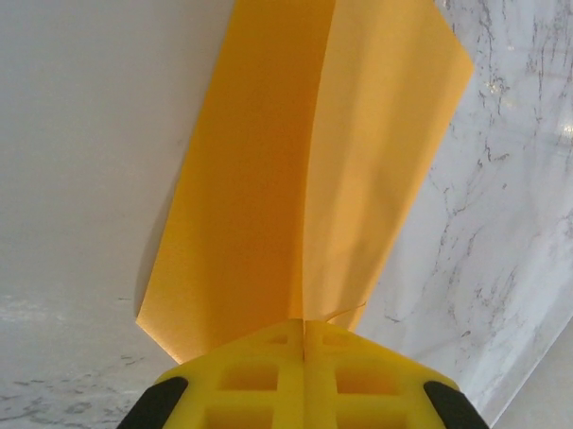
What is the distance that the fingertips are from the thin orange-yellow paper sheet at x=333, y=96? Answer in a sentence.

Measured from the fingertips, the thin orange-yellow paper sheet at x=333, y=96 is 7 cm away.

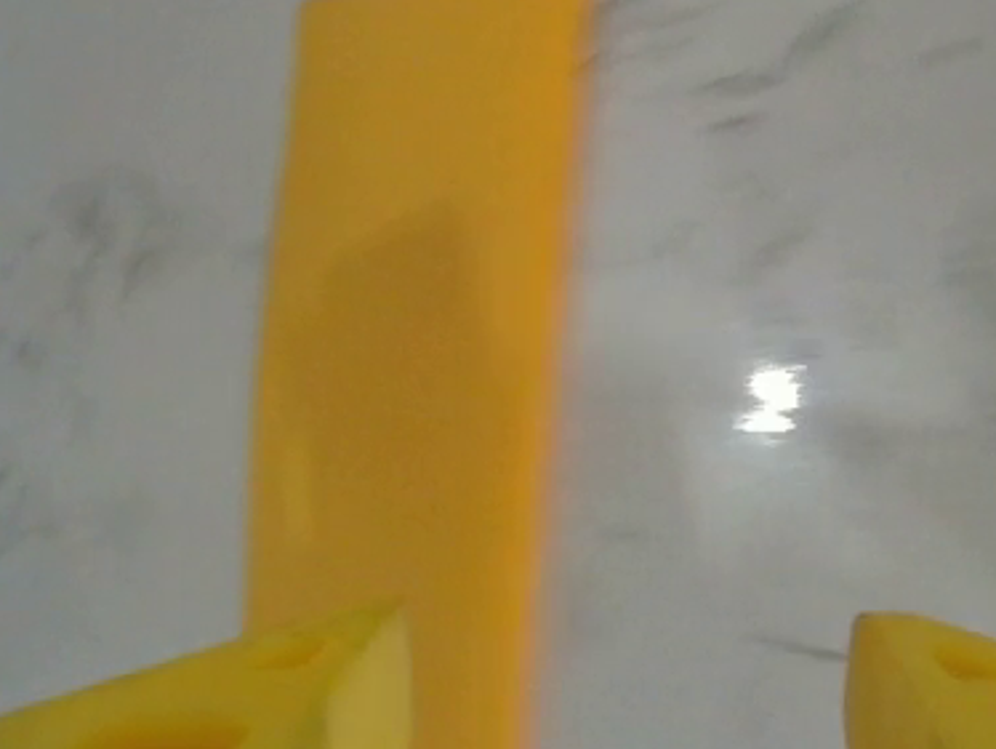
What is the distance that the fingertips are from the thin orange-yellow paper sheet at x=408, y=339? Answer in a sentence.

Measured from the fingertips, the thin orange-yellow paper sheet at x=408, y=339 is 14 cm away.

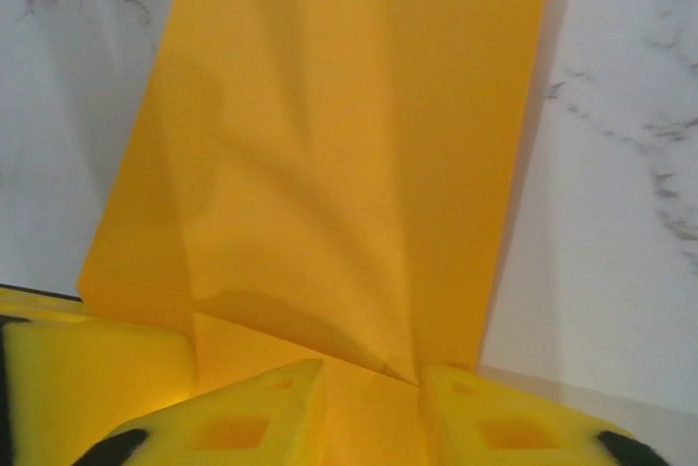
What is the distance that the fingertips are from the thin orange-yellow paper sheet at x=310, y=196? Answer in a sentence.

Measured from the fingertips, the thin orange-yellow paper sheet at x=310, y=196 is 4 cm away.

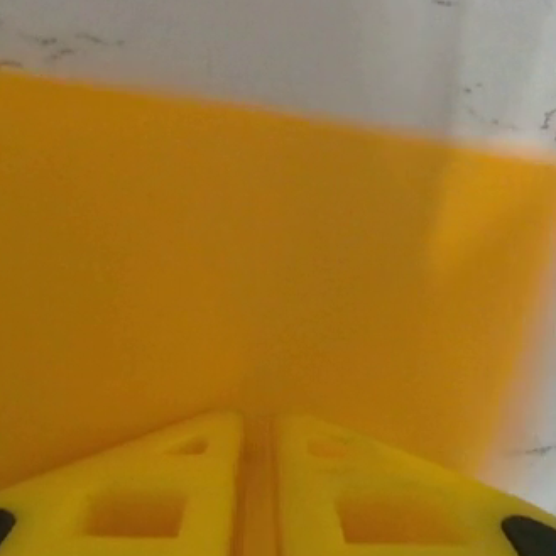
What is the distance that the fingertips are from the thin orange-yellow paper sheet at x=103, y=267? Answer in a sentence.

Measured from the fingertips, the thin orange-yellow paper sheet at x=103, y=267 is 4 cm away.

